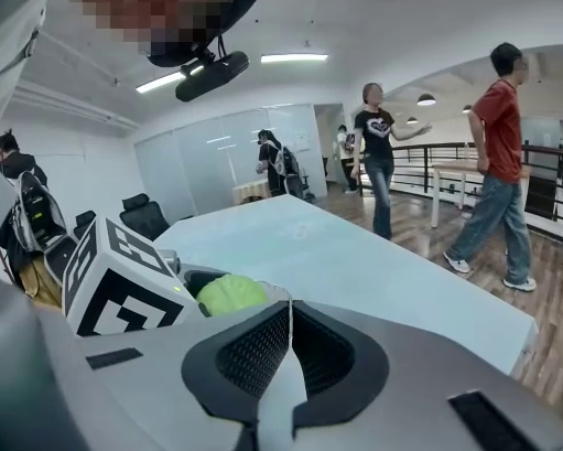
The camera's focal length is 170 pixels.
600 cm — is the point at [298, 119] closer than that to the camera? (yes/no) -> Yes.
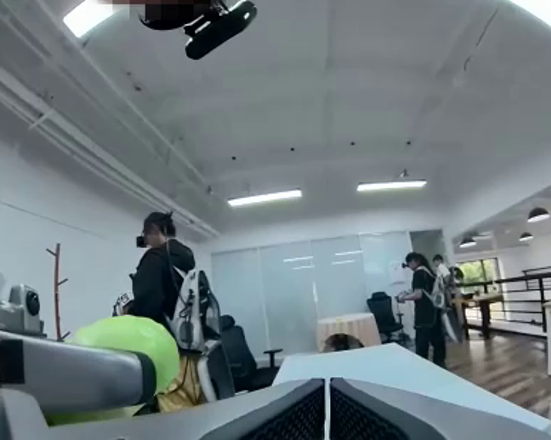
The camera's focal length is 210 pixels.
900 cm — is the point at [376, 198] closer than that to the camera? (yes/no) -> Yes.
